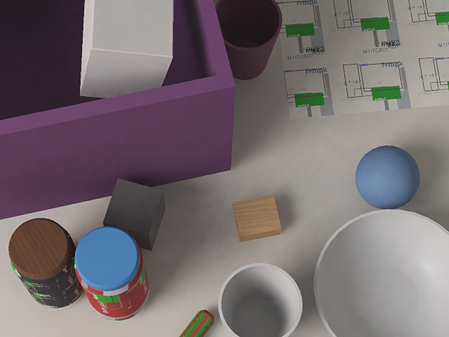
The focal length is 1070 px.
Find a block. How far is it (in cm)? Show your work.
Position in the image: (256, 217)
Opposite edges: (235, 222), (277, 214)
Span in the image = sqrt((277 - 235)**2 + (222 - 214)**2) = 43 px
True span ~ 4.5 cm
Distance from the camera = focal length * true span / span in the image = 1070 * 4.5 / 43 = 112.0 cm
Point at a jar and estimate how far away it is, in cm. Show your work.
Position in the image: (112, 272)
Opposite edges: (83, 287), (143, 258)
Span in the image = sqrt((143 - 83)**2 + (287 - 258)**2) = 67 px
True span ~ 6.1 cm
Distance from the camera = focal length * true span / span in the image = 1070 * 6.1 / 67 = 97.4 cm
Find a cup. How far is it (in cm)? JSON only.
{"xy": [249, 32], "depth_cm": 118.3}
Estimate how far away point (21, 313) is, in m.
1.09
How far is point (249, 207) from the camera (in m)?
1.11
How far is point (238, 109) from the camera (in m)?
1.17
